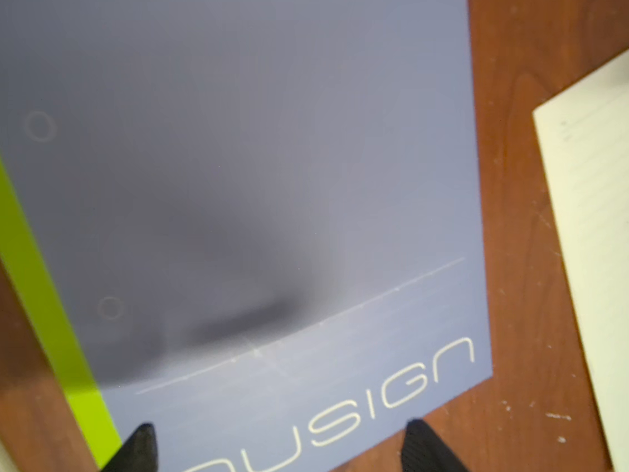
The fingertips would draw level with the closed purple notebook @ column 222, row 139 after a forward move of 4.5 centimetres.
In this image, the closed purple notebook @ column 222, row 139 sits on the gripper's left.
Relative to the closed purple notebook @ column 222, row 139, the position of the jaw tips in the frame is lower.
